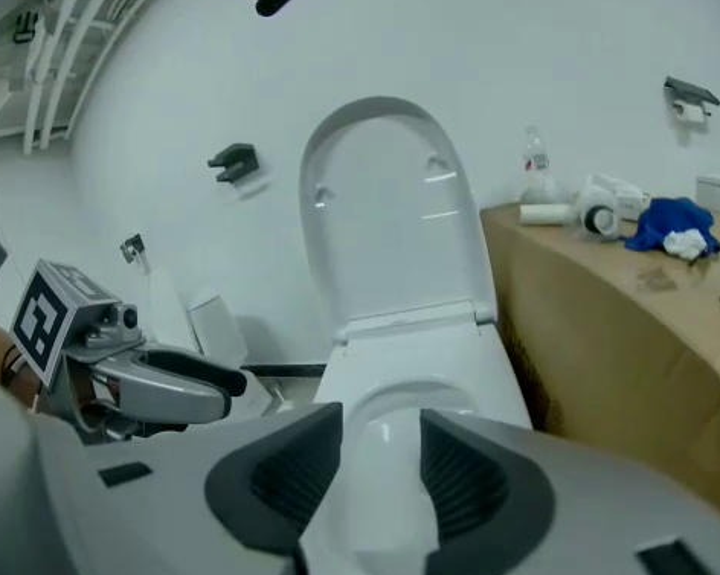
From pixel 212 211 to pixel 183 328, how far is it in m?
0.522

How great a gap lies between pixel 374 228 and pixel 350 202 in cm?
8.1

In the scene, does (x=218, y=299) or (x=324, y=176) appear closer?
(x=324, y=176)

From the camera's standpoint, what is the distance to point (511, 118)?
0.499m

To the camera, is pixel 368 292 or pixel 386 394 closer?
pixel 386 394

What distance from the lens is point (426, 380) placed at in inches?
15.59

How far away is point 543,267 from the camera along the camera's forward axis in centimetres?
25.5

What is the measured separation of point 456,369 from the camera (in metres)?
0.373

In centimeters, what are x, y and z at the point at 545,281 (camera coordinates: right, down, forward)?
(24.9, -1.0, 25.4)

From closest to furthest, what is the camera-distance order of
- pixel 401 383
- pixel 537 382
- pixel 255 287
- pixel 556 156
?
pixel 537 382
pixel 401 383
pixel 556 156
pixel 255 287

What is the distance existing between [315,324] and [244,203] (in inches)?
23.08

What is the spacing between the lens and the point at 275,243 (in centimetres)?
90.4

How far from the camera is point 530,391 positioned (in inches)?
12.14

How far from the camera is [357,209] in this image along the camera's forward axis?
50.4 cm

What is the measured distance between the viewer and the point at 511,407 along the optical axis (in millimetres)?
261

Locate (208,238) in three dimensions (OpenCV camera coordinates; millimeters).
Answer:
(-728, -234, 1004)

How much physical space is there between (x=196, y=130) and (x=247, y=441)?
1.261 m

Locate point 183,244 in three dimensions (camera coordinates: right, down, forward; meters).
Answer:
(-0.935, -0.228, 1.072)

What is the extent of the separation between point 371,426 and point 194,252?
1.171m

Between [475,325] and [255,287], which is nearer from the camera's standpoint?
[475,325]

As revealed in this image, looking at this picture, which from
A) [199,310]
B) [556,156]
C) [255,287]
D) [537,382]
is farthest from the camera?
[255,287]

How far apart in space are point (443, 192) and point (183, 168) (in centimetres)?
116.7

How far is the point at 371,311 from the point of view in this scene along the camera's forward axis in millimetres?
554
